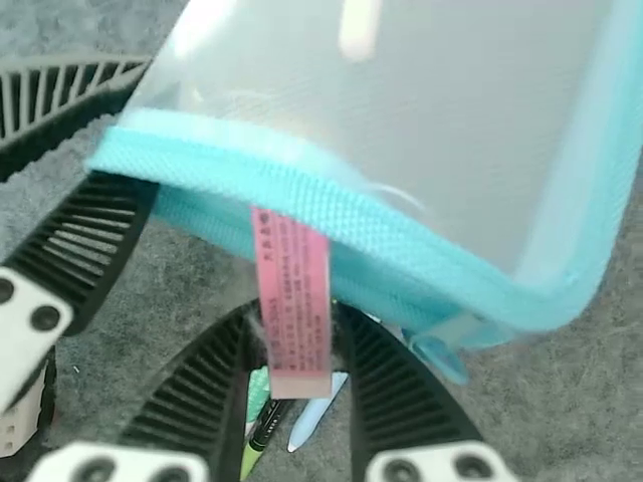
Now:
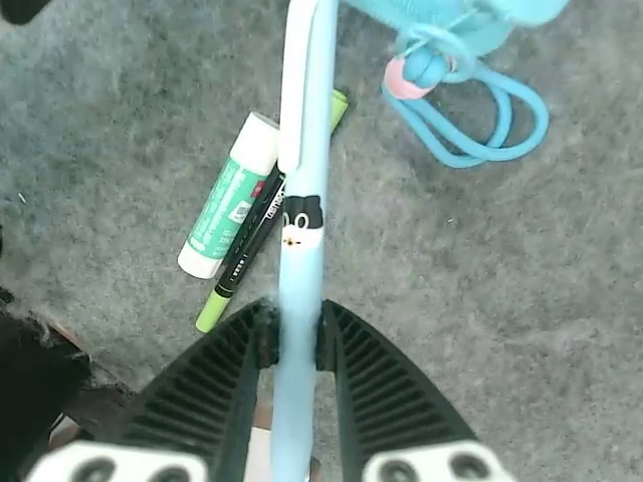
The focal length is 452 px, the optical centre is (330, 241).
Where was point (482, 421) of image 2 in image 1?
out of view
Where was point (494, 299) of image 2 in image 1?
[503, 443]
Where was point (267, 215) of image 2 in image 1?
hidden
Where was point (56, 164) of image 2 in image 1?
[108, 340]
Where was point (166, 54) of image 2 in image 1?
[203, 250]
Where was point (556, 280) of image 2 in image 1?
[557, 425]
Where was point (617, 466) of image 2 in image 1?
out of view
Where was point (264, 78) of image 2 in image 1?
hidden
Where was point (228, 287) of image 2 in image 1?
[261, 442]
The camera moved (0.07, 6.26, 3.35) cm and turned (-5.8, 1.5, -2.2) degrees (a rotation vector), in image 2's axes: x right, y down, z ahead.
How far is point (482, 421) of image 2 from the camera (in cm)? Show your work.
Same point in image 1: out of view, so can't triangulate
Depth: about 27.0 cm
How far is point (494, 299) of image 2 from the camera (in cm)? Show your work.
Same point in image 1: (503, 443)
Lens distortion: small
Corrected for the turn = (503, 443) rotated by (5.8, -1.5, 2.2) degrees = (477, 395)
Shift in y = 395 - 299 = 96 px
Pixels from centre = 395 - 241 = 154 px
Depth = (focal length * move down - pixels from centre * move ahead) / shift = (452 * 6.26 - 154 * 3.35) / 96 = (2829.52 - 515.9) / 96 = 2313.62 / 96 = 24.1 cm
